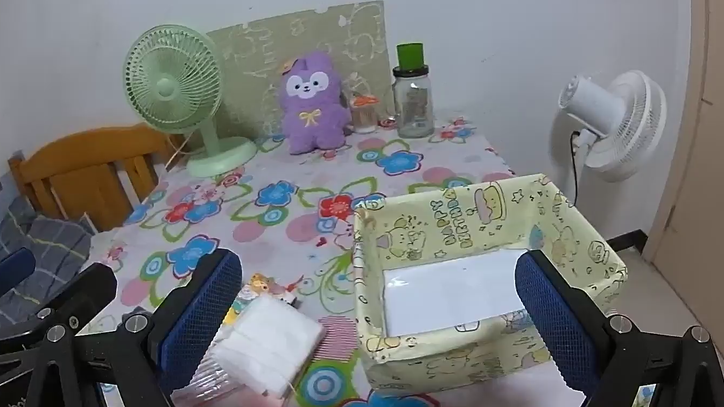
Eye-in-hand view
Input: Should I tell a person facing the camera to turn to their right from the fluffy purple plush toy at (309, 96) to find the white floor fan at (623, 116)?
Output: no
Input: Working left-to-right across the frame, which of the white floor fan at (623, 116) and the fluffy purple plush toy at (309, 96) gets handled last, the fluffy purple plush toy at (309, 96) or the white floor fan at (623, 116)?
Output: the white floor fan
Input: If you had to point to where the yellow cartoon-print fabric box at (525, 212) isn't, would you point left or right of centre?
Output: left
